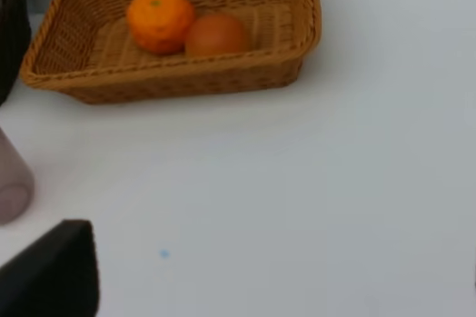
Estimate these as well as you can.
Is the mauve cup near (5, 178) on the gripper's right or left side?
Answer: left
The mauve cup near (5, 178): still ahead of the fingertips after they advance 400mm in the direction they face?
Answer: no
